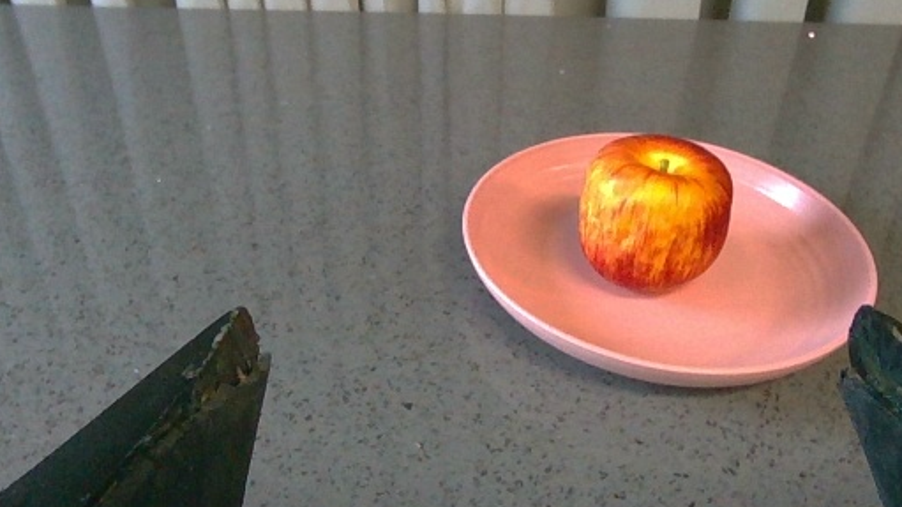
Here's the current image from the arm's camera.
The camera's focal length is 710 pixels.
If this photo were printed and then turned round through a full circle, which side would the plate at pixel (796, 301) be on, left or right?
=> right
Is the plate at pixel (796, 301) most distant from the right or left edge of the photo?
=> left
